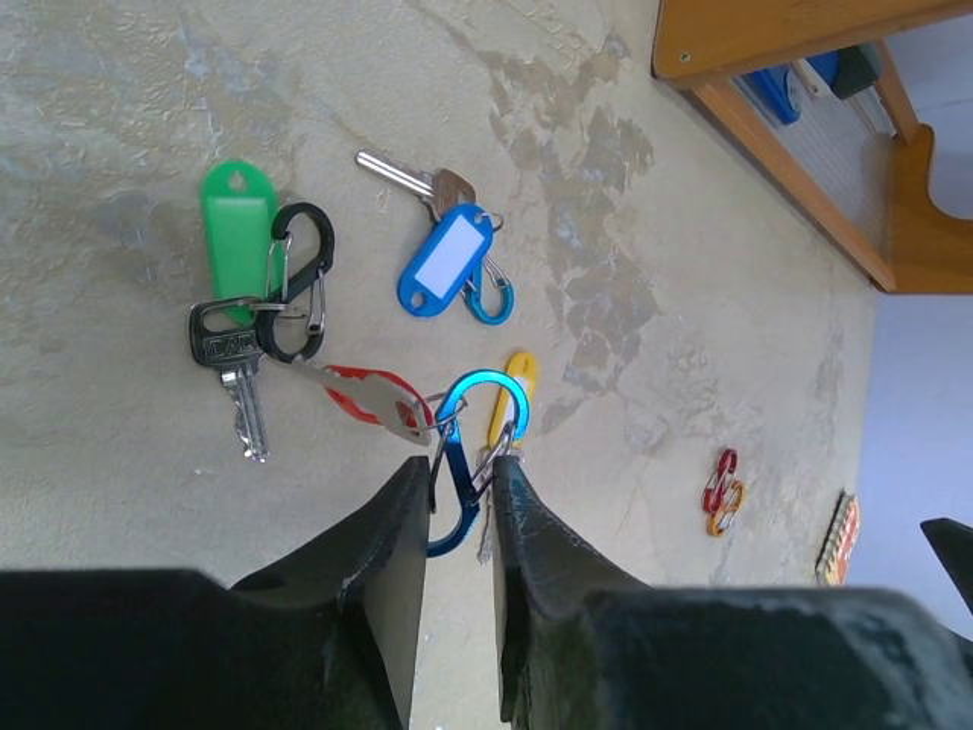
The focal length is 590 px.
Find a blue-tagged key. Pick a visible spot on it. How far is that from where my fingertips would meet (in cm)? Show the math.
Where the fingertips would meet: pixel (461, 469), depth: about 14.8 cm
Blue-tagged key: pixel (450, 254), depth: about 22.4 cm
Ahead = object depth - fingertip depth = 22.4 - 14.8 = 7.6 cm
Right of the fingertips: about -0.8 cm
Down from the fingertips: about -6.9 cm
Distance = sqrt(ahead^2 + right^2 + down^2) = sqrt(7.6^2 + (-0.8)^2 + (-6.9)^2) = 10.3 cm
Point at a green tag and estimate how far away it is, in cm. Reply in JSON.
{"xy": [237, 190], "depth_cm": 17.5}
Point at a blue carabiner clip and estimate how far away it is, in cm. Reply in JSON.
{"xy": [475, 285], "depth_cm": 24.1}
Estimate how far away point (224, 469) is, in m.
0.182
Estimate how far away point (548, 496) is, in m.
0.294
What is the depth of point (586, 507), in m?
0.317
